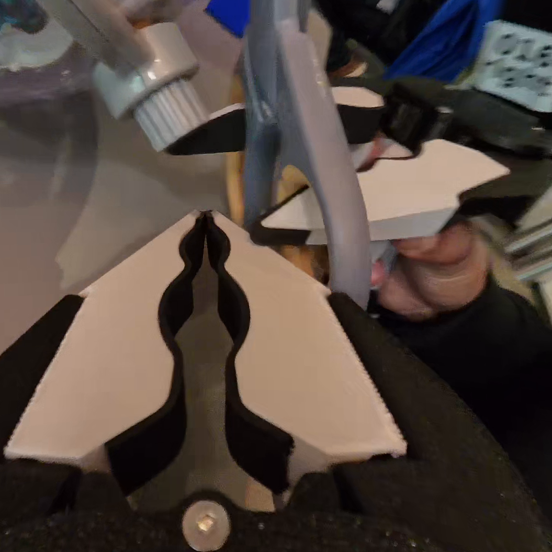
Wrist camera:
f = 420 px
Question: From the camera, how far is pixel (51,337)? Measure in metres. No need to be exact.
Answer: Estimated at 0.08 metres.

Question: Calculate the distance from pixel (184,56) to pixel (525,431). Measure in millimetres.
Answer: Close to 292 millimetres.

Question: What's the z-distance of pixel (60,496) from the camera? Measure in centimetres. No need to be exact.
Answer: Around 6 centimetres.

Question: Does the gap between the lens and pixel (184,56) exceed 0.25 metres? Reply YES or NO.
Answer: NO.

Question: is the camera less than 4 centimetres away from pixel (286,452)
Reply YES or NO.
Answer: NO.

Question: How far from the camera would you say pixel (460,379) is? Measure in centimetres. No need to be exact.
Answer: Depth: 32 centimetres.

